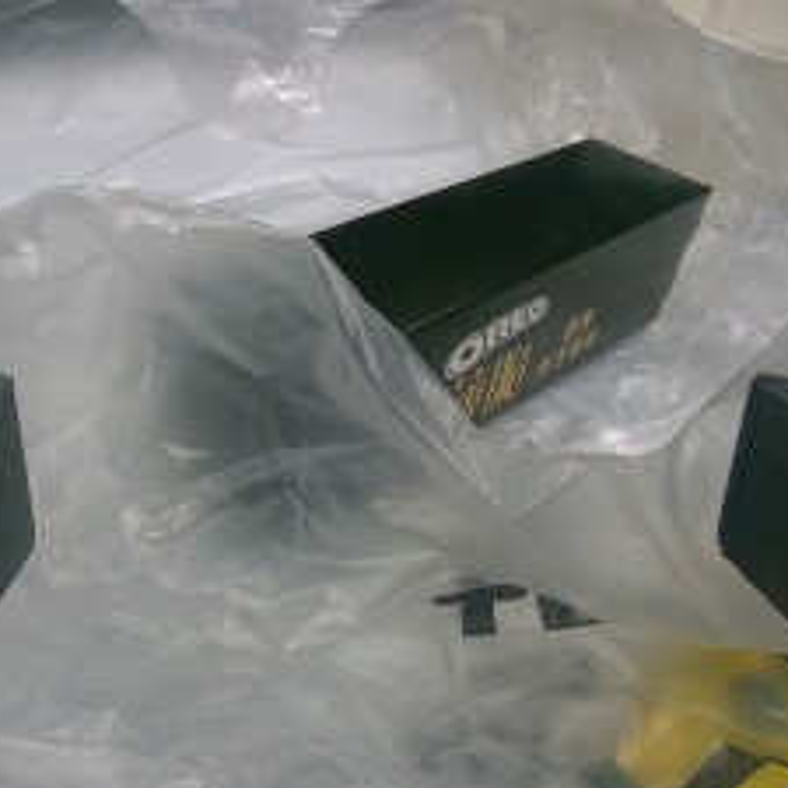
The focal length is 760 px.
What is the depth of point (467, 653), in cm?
14.9
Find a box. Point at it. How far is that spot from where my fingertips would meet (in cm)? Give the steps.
Where the fingertips would meet: pixel (390, 434), depth ≈ 11.2 cm
Box: pixel (527, 285), depth ≈ 19.9 cm
Ahead = object depth − fingertip depth = 19.9 − 11.2 = 8.7 cm
Right of the fingertips ≈ 4.4 cm
Down from the fingertips ≈ -3.7 cm
Straight-line distance = √(ahead² + right² + down²) = √(8.7² + 4.4² + (-3.7)²) = 10.4 cm
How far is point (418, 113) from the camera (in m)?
0.302
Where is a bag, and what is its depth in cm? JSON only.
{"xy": [250, 527], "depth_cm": 14.0}
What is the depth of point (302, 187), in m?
0.314
